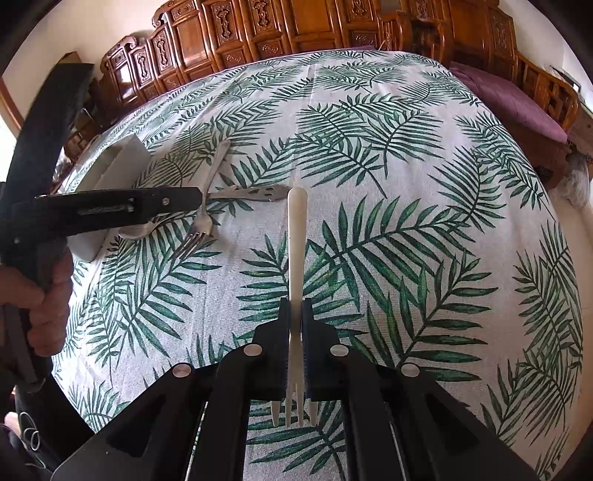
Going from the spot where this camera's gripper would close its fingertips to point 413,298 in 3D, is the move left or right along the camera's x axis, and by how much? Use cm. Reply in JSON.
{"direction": "right", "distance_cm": 7.3}

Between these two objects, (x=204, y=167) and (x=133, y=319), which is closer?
(x=133, y=319)

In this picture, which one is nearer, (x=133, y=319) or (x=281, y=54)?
(x=133, y=319)

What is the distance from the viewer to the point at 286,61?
1.389 ft

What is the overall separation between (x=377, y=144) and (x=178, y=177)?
0.229 meters

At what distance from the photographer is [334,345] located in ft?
0.283

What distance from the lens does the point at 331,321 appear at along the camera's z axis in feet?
0.432

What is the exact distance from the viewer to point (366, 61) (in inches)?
13.76

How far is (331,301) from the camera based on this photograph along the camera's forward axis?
138mm

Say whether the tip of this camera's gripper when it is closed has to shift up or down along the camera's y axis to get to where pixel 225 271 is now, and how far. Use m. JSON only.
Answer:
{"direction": "up", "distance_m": 0.020}

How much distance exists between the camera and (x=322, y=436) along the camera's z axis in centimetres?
9.8

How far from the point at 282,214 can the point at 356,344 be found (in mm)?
111

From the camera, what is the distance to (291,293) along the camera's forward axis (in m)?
0.127

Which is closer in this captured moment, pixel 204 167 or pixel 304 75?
pixel 204 167

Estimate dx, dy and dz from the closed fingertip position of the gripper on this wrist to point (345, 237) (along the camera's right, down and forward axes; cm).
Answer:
(3.4, -4.5, 2.8)

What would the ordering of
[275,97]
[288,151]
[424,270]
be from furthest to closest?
[275,97] → [288,151] → [424,270]

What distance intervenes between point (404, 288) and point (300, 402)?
0.305ft

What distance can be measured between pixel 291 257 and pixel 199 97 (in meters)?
0.497

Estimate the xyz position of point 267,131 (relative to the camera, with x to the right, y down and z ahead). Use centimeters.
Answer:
(-3.3, -14.3, 24.8)

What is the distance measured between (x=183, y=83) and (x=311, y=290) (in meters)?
1.589

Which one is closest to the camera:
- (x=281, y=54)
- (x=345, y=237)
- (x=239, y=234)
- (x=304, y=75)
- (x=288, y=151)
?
(x=345, y=237)

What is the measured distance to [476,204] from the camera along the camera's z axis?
0.480 ft

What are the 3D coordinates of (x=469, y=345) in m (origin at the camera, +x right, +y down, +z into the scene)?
(0.109, 0.060, 0.102)

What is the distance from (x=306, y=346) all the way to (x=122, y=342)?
0.590 ft

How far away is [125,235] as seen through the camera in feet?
0.678

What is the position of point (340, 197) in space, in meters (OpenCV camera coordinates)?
(0.036, -0.042, 0.176)

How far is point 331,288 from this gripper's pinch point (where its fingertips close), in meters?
0.028
